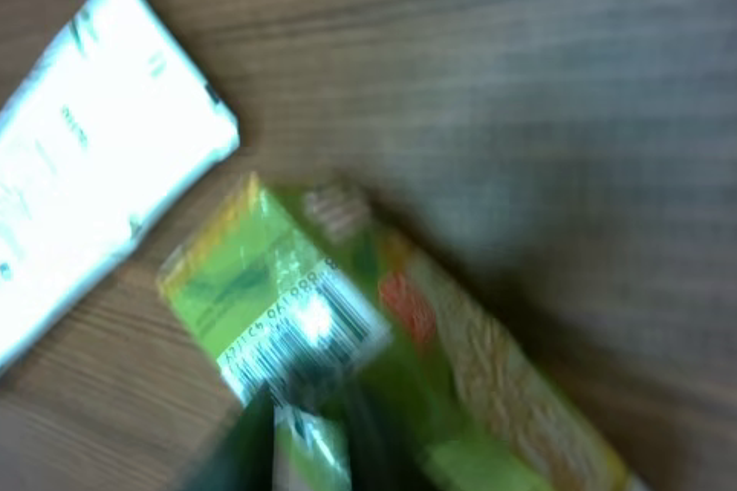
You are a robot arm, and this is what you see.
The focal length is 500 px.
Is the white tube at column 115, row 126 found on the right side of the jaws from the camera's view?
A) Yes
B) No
B) No
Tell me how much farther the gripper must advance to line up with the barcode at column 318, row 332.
0.7 centimeters
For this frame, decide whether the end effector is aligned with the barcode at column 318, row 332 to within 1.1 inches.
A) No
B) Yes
B) Yes
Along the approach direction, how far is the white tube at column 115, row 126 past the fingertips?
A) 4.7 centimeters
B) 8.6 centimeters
B) 8.6 centimeters
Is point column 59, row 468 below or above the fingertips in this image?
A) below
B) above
A) below
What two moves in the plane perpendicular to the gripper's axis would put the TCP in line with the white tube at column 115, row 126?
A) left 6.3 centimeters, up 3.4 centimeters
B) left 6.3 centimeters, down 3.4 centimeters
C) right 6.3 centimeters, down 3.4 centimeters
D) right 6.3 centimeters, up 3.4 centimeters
A) left 6.3 centimeters, up 3.4 centimeters
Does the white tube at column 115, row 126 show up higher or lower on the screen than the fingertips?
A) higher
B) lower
A) higher
